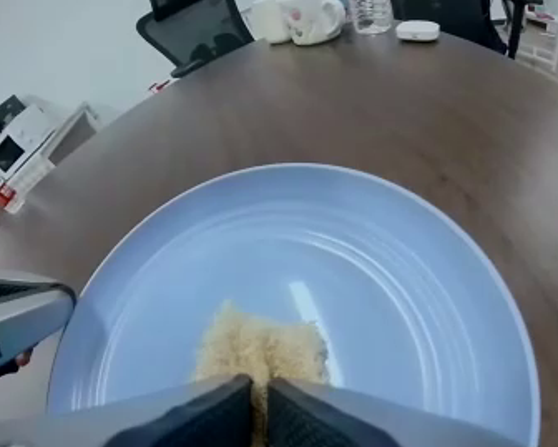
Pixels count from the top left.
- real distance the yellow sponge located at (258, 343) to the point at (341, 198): 3.6 inches
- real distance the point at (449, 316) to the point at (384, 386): 1.6 inches
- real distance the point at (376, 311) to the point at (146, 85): 104.0 inches
